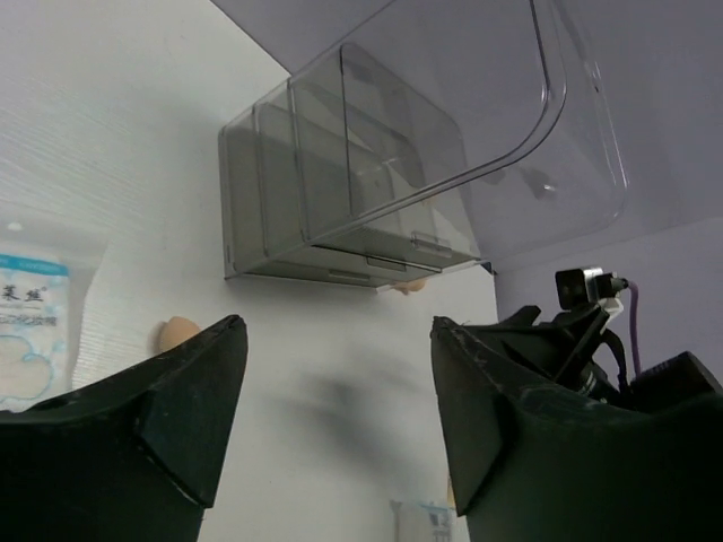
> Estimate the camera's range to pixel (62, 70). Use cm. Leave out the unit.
35.5
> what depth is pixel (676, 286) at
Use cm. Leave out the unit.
79.8
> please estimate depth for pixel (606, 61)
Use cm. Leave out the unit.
53.9
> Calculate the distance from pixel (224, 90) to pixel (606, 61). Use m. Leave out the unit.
0.461
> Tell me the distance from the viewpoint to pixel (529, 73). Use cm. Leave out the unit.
25.7
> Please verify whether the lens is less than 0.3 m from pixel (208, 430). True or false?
True.
